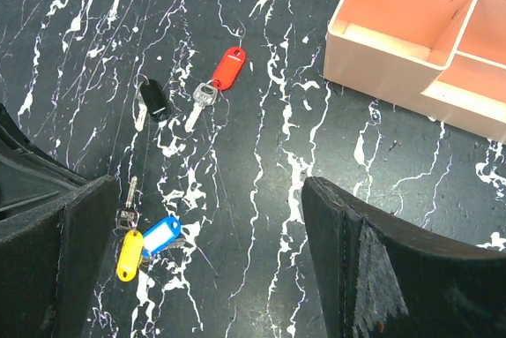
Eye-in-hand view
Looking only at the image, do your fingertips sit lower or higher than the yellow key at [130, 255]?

Higher

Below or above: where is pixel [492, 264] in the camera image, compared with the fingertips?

Below

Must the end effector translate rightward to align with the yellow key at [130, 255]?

No

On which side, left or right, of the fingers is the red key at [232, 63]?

Right

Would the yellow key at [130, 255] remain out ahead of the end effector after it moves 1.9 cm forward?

Yes

